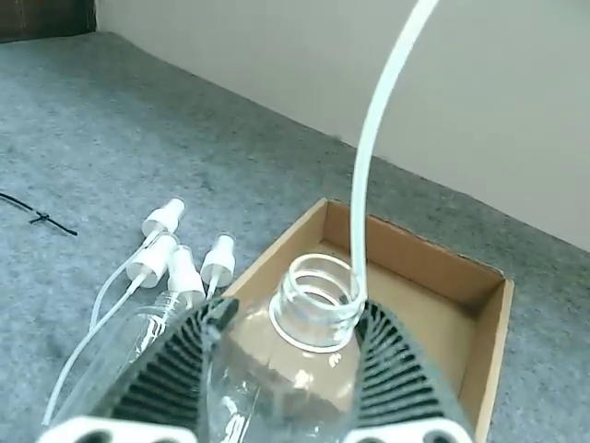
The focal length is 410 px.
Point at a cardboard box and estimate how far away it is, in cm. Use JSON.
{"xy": [452, 299], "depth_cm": 32.4}
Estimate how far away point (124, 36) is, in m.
0.655
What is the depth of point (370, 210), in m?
0.407
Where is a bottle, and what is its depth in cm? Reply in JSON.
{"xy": [283, 366], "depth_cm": 10.2}
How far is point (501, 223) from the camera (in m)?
0.430
